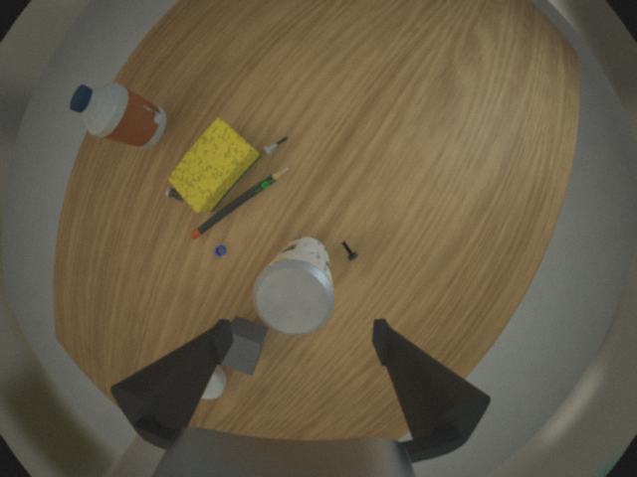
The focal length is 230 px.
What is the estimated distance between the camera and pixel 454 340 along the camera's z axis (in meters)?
0.286

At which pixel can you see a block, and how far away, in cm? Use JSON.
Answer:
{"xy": [245, 346], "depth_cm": 24.3}

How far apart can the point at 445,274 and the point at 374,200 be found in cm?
13.8

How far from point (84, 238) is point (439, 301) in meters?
0.606

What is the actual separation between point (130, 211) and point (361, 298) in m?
0.355

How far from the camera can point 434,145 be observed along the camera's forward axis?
0.833 ft

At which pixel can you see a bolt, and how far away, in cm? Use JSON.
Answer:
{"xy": [349, 251], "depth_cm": 26.3}

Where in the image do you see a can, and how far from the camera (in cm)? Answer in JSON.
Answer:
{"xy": [296, 289], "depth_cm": 13.8}

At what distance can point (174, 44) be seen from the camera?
0.768 ft

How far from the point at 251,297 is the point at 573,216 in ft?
7.658

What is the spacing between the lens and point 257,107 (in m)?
0.251

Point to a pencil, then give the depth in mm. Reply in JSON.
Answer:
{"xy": [236, 204], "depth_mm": 256}

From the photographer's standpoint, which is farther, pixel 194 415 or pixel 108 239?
pixel 194 415

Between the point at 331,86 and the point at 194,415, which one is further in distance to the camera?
the point at 194,415

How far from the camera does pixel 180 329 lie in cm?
28.8

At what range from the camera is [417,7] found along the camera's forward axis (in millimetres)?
222

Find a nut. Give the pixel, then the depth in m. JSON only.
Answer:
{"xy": [217, 252], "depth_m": 0.268}

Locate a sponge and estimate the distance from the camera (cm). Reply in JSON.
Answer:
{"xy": [213, 167], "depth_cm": 22.2}

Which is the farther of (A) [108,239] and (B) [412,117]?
(A) [108,239]

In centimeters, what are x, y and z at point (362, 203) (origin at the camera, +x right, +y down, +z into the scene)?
(5.1, -4.1, 26.4)

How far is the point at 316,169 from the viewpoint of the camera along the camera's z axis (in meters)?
0.260

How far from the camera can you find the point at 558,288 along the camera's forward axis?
3.726ft

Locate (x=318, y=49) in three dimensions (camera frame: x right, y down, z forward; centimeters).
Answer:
(-0.1, -25.5, 23.9)
